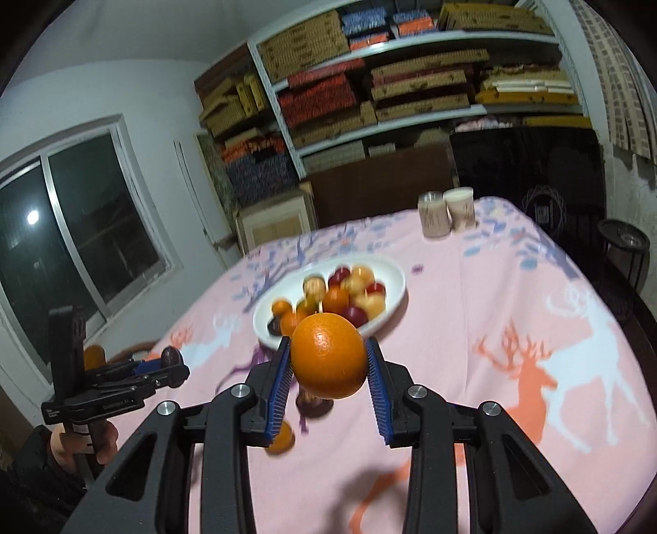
(1) Looking at this photo, what's the depth of the point at 330,159? Reply in plain English.
Solution: Relative to the camera, the point at 330,159 sits at a depth of 141.5 cm.
(2) Estimate how far from the lens the point at 513,130 is. Reply in plain English.
Solution: The point at 513,130 appears at a camera distance of 84.9 cm.
(3) I'm trying to tell which is farther from the camera, the point at 380,394 or the point at 456,213. Reply in plain English.
Solution: Checking the point at 380,394 against the point at 456,213, the farther from the camera turns out to be the point at 456,213.
(4) Ranking the point at 187,330 and the point at 370,435 by distance from the camera, which comes out farther? Reply in plain English.
Solution: Looking at the point at 187,330 and the point at 370,435, the one further back is the point at 187,330.
(5) Please verify whether the lens is less than 60 cm from the point at 432,185.
Solution: no
